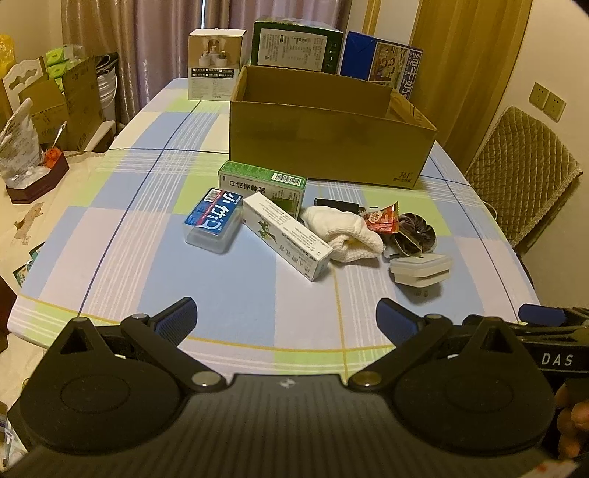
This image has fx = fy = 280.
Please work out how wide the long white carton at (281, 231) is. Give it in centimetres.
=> 4.5 cm.
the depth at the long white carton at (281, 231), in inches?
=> 12.3 in.
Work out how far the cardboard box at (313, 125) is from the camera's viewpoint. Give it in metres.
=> 0.372 m.
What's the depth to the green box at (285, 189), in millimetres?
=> 345 mm.
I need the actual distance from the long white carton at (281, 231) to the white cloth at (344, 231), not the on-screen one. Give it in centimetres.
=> 7.3 cm.
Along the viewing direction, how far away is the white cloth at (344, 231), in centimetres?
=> 31.1 cm.
